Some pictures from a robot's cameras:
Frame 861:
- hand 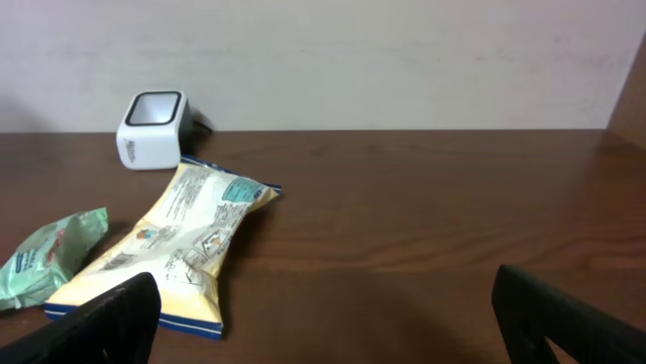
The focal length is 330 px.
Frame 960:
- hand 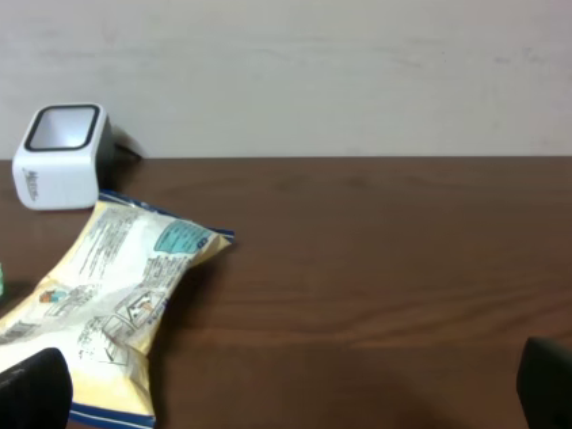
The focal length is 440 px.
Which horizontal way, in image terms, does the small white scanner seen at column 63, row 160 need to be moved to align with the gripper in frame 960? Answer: right
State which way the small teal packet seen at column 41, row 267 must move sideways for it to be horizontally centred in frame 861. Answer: right
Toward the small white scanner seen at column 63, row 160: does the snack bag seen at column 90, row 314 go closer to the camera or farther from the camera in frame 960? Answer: farther
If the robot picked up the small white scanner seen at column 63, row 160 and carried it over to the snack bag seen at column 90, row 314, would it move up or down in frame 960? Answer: down
